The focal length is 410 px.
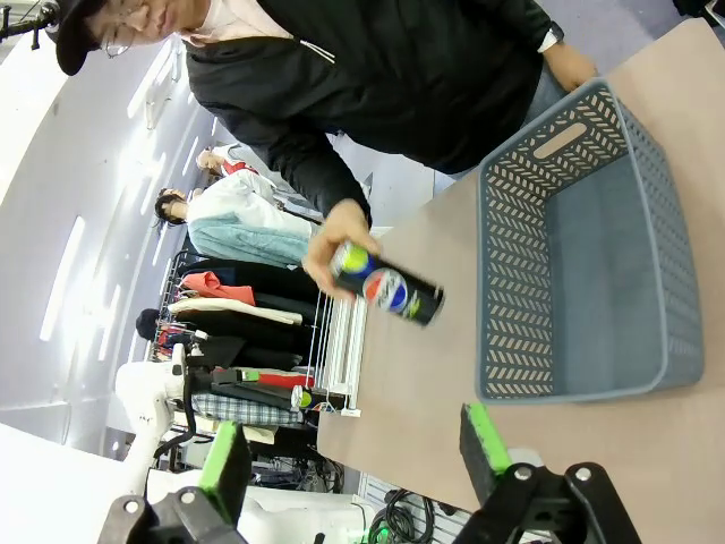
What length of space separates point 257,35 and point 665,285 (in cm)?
61.2

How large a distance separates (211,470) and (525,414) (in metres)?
0.496

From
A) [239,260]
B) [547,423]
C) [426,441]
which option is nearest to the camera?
[547,423]

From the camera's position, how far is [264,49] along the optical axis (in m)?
0.551

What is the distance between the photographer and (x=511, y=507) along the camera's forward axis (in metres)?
0.080

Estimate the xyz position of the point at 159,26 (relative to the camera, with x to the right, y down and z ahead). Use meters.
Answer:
(-0.301, -0.373, 0.470)

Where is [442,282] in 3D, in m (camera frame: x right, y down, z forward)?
(0.154, 0.005, 0.791)

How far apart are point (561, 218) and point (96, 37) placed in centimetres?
74.0

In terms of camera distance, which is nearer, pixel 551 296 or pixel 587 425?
pixel 587 425

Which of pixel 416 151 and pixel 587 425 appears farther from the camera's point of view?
pixel 416 151

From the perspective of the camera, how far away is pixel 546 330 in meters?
0.488

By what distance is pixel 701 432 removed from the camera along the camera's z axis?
0.888 ft

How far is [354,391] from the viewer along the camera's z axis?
3.430 ft

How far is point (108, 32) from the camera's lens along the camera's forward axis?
444 millimetres

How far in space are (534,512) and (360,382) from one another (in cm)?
96.8

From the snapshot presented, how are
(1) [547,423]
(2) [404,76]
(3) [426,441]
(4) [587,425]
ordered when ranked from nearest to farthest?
(4) [587,425], (1) [547,423], (2) [404,76], (3) [426,441]

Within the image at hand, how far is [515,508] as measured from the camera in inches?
3.12

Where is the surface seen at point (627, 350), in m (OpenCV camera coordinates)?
(0.291, 0.078, 0.384)

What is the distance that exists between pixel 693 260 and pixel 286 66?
607 millimetres

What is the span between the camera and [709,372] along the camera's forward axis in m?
0.282

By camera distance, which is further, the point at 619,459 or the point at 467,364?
the point at 467,364

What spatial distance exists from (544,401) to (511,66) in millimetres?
541

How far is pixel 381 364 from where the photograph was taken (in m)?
0.945
